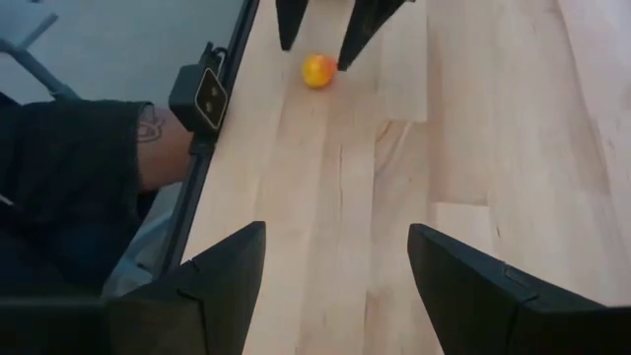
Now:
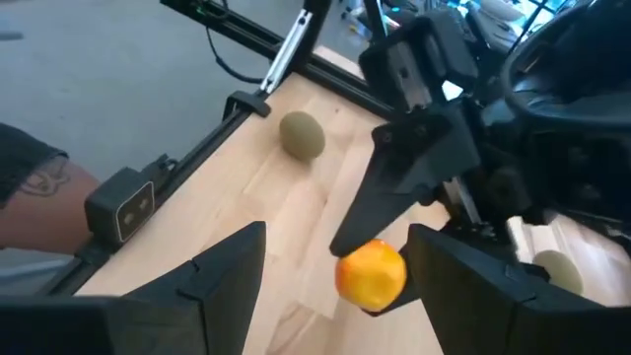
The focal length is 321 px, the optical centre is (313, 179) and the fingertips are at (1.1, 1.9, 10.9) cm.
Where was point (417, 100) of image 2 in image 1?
out of view
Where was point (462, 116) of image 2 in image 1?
out of view
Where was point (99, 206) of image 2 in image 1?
[180, 105]
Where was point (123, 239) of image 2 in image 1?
[216, 125]
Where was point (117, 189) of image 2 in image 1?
[186, 85]
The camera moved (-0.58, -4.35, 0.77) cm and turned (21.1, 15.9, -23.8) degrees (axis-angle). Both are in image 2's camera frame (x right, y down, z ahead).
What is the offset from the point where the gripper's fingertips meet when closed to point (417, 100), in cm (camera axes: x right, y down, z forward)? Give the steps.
In image 1: out of view, so can't triangulate
Depth by eye ≈ 16.8 cm
Right of the camera = (x - centre x) × depth / focal length = (417 - 313) × 16.8 / 321 = 5.4 cm
Down from the camera = (y - centre y) × depth / focal length = (100 - 179) × 16.8 / 321 = -4.1 cm
Offset = (right, down, depth) - fingertips = (5.4, -4.1, 16.8) - (1.1, 1.9, 10.9) = (4.3, -6.0, 5.9) cm
Between the fingers? no
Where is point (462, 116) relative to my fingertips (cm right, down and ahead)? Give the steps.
In image 1: out of view, so can't triangulate
Depth by eye ≈ 14.3 cm
Right of the camera = (x - centre x) × depth / focal length = (462 - 313) × 14.3 / 321 = 6.6 cm
Down from the camera = (y - centre y) × depth / focal length = (116 - 179) × 14.3 / 321 = -2.8 cm
Offset = (right, down, depth) - fingertips = (6.6, -2.8, 14.3) - (1.1, 1.9, 10.9) = (5.5, -4.7, 3.4) cm
Between the fingers? no
